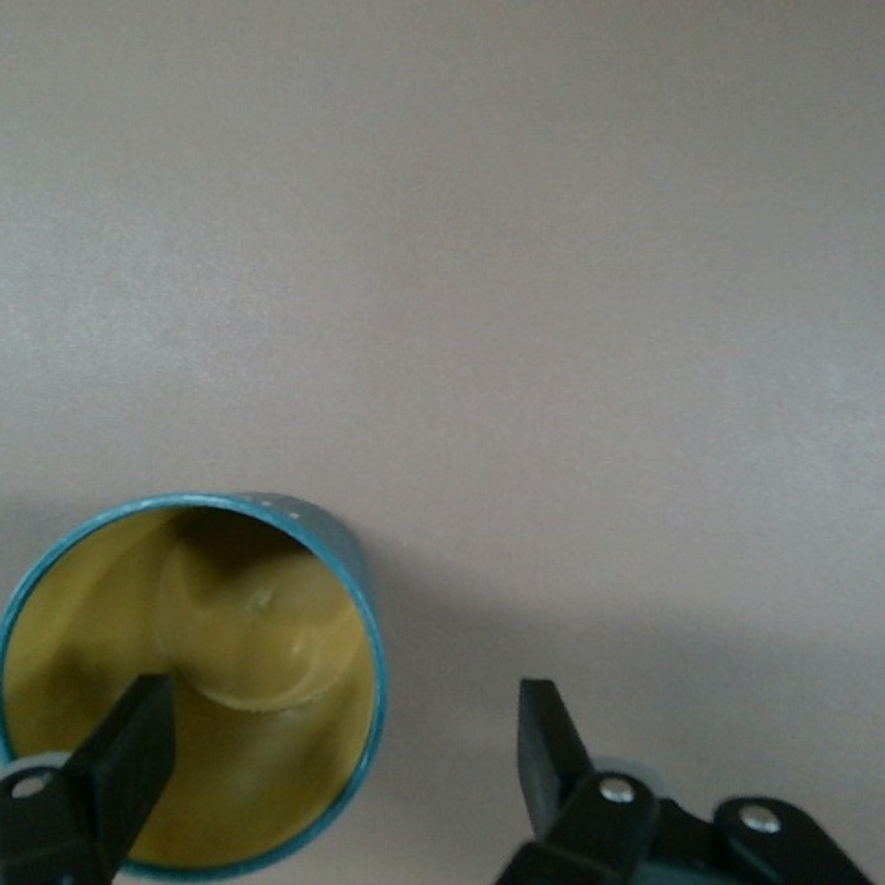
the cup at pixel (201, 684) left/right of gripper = Left.
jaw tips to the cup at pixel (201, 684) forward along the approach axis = 7.6 cm.
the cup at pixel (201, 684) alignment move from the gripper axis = Left 5.6 cm, then down 3.1 cm.
